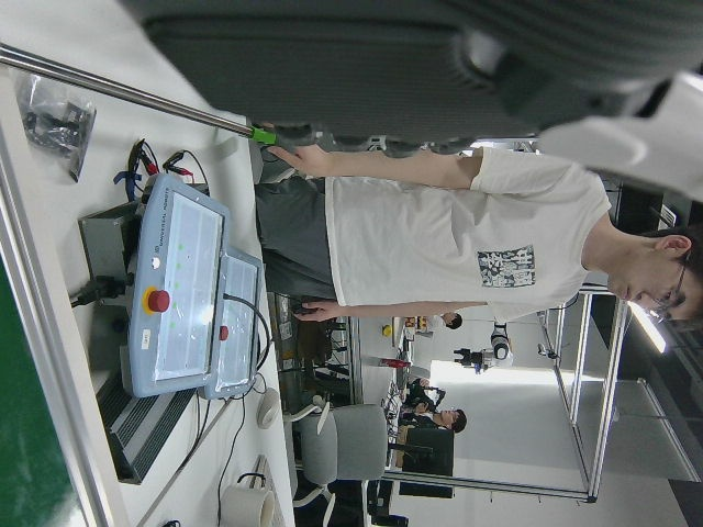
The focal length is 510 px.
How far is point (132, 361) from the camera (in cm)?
63.0
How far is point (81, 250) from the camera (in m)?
0.655
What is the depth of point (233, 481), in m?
1.054
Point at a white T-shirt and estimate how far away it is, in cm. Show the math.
Pixel: (499, 244)
Edge pixels: (327, 217), (582, 244)
Size in pixels = sqrt((582 - 327)^2 + (244 - 217)^2) = 256 px
Physical size: about 53.7 cm
Distance = focal length * physical size / size in pixels = 510 * 53.7 / 256 = 107.0 cm
